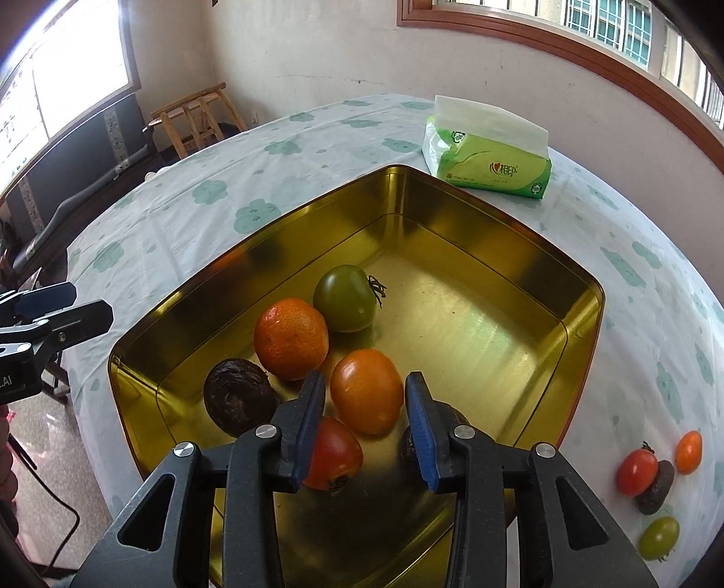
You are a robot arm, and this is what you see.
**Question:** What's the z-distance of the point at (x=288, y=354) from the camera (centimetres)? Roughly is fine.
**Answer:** 13 cm

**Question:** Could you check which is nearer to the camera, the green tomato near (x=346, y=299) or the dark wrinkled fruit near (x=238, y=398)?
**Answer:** The dark wrinkled fruit

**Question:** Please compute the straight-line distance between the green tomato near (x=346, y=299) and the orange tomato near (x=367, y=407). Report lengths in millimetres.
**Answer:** 56 mm

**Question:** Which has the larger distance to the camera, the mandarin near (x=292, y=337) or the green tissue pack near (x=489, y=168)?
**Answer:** The green tissue pack

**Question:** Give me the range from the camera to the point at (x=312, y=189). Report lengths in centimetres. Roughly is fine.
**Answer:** 26 cm

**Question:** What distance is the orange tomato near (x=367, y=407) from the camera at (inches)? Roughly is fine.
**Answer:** 5 in

